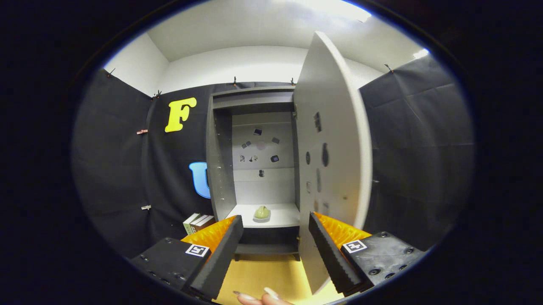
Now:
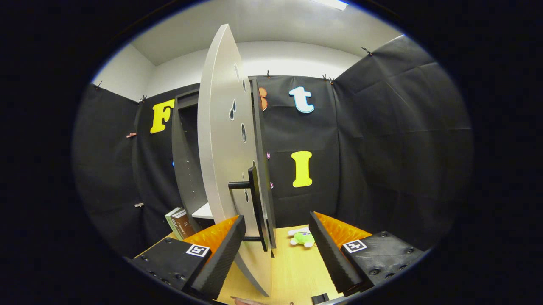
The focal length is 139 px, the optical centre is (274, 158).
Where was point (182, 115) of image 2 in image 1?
[216, 115]
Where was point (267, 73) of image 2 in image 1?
[291, 80]
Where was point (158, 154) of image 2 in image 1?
[173, 155]
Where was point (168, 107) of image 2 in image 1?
[187, 106]
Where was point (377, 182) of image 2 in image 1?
[389, 190]
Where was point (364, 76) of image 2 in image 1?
[383, 92]
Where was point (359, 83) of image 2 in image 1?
[377, 99]
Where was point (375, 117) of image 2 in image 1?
[391, 132]
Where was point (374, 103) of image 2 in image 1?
[391, 119]
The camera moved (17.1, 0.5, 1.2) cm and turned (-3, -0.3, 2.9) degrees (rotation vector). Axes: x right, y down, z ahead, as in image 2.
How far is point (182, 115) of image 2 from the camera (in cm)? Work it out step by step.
In image 1: (216, 115)
Lens distortion: too large to triangulate
Depth by eye ~ 52.5 cm
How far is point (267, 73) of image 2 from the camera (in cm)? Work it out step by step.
In image 1: (291, 80)
Lens distortion: too large to triangulate
Depth by eye ~ 96.1 cm
